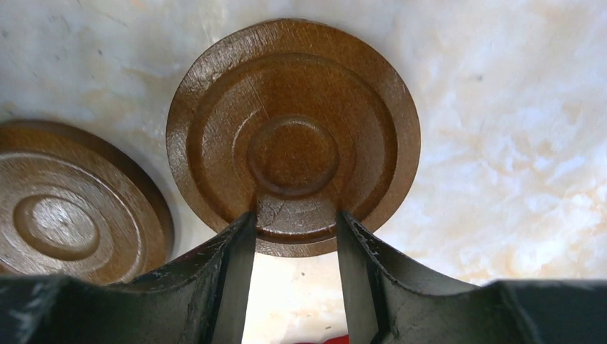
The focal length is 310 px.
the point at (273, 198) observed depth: 0.148 meters
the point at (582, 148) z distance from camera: 0.144 meters
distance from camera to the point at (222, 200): 0.149 meters
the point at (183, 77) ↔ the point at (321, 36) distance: 0.059 meters
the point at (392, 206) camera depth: 0.150 meters
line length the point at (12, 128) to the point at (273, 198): 0.114 meters
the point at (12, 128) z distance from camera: 0.128 meters
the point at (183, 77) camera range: 0.129 meters
